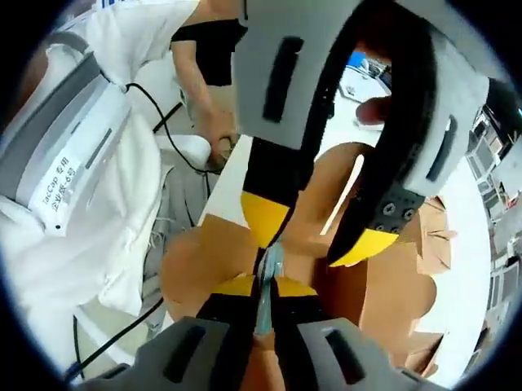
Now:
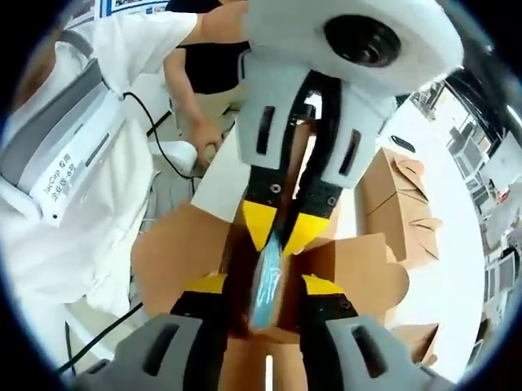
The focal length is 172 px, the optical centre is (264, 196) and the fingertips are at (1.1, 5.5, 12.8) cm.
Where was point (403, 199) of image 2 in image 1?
[423, 208]
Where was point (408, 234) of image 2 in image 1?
[425, 244]
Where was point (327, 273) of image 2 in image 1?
[359, 283]
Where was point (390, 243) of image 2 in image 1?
[419, 253]
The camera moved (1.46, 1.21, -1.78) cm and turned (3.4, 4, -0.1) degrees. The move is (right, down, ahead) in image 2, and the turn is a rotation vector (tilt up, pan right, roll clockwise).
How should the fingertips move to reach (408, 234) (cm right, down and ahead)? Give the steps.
Match in image 1: (425, 244)
Lens distortion: too large to triangulate
Depth ≈ 15.3 cm
Right of the camera ≈ 17.7 cm
Down from the camera ≈ 4.6 cm
From the fingertips = (right, down, depth) - fingertips = (17.7, 4.6, 15.3) - (1.1, 5.5, 12.8) = (16.6, -0.9, 2.5) cm
Is that point where the fingertips would close? no
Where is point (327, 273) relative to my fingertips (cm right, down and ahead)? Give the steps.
Match in image 1: (359, 283)
Lens distortion: too large to triangulate
Depth ≈ 13.5 cm
Right of the camera ≈ 5.6 cm
Down from the camera ≈ 6.8 cm
From the fingertips = (right, down, depth) - fingertips = (5.6, 6.8, 13.5) - (1.1, 5.5, 12.8) = (4.5, 1.3, 0.7) cm
Is that point where the fingertips would close? maybe
